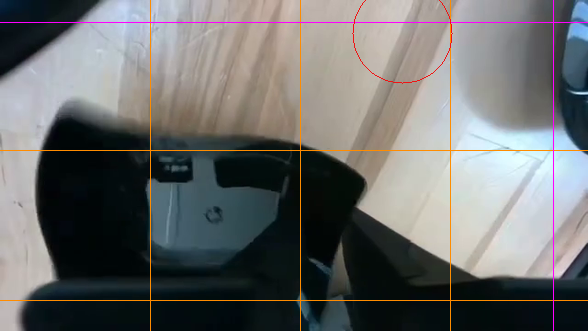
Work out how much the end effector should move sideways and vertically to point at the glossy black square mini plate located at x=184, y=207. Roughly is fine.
0.05 m left, then 0.00 m up
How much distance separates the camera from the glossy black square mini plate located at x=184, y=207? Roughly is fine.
about 0.11 m
